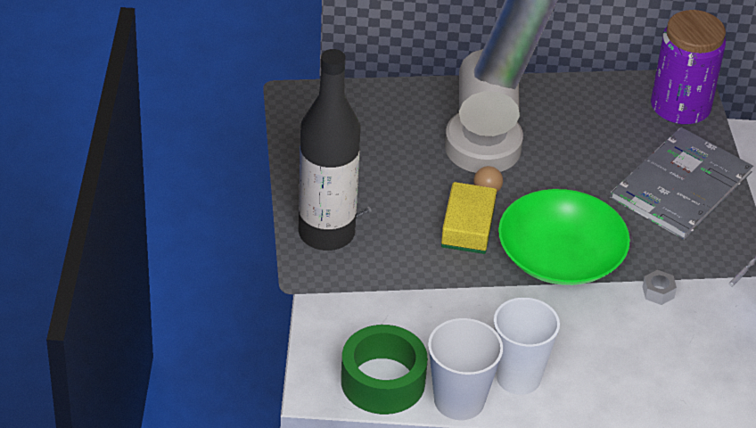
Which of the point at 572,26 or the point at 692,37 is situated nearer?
the point at 692,37

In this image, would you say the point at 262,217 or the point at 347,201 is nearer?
the point at 347,201

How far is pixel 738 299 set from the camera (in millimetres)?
2572

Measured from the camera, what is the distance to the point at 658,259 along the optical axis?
2617 millimetres

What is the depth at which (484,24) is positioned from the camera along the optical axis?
3.164m

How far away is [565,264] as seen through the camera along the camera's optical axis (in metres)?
2.597

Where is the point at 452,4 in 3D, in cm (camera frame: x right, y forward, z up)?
(11.8, 313.9, 33.3)

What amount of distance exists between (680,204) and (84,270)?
81.4 cm

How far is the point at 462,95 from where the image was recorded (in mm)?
2651

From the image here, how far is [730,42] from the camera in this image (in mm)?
3166

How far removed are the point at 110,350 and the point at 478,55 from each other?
649mm

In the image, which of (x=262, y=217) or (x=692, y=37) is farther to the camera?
(x=262, y=217)

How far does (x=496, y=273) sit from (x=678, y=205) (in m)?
0.283

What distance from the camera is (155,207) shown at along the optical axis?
351.5cm

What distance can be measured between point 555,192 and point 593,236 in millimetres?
78

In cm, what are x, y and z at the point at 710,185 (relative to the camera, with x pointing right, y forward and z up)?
(45.7, 270.5, 3.9)

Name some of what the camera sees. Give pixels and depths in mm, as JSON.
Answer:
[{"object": "jar", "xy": [688, 67], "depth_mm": 2731}, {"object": "cup", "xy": [524, 342], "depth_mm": 2455}]

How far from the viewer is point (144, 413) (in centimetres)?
317.8
